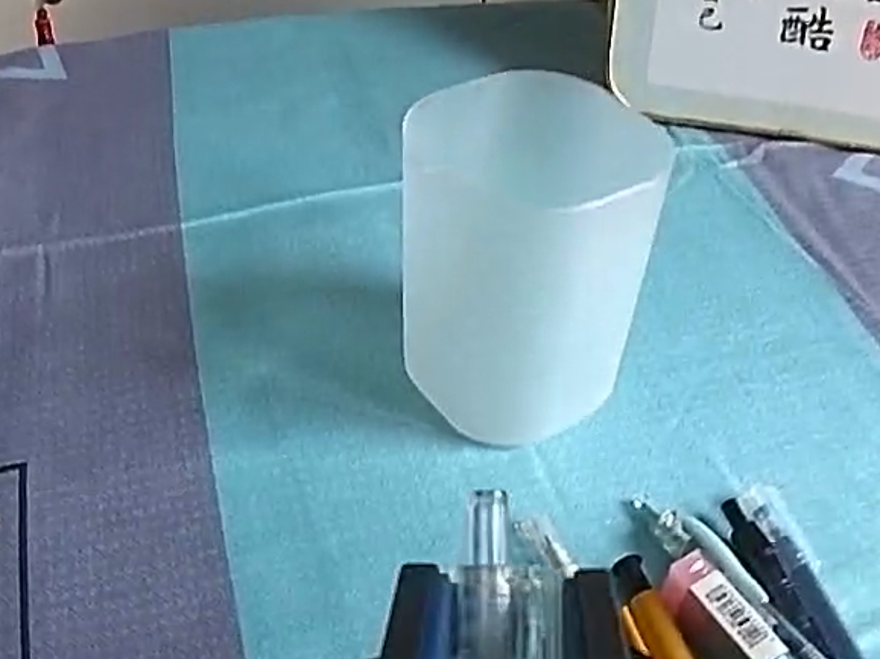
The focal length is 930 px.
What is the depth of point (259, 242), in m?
0.358
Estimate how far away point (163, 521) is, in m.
0.265
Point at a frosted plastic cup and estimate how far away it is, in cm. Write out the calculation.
Location: (482, 360)
Opposite edges: (538, 72), (538, 441)
Size in the image = 441 - 72 = 369 px
Actual size ≈ 11.7 cm
Distance = focal length * actual size / size in the image = 930 * 11.7 / 369 = 29.5 cm
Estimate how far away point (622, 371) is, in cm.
33.0
